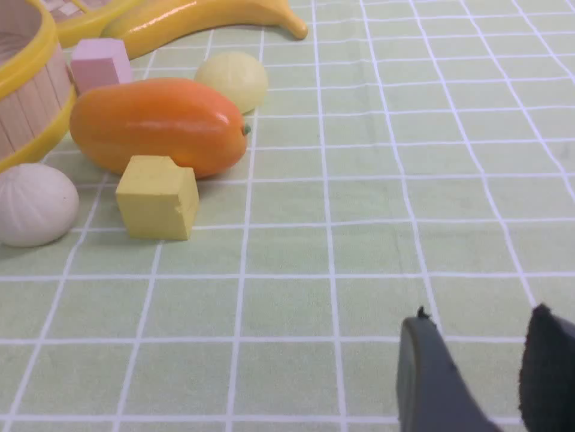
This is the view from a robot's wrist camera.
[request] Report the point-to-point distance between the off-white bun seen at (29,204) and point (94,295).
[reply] About 6.2 cm.
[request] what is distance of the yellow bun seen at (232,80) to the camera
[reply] Looks like 38.7 cm.
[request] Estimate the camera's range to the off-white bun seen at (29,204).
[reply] The camera is 29.1 cm from the off-white bun seen at (29,204).
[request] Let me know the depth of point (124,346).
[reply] Maybe 25.9 cm.
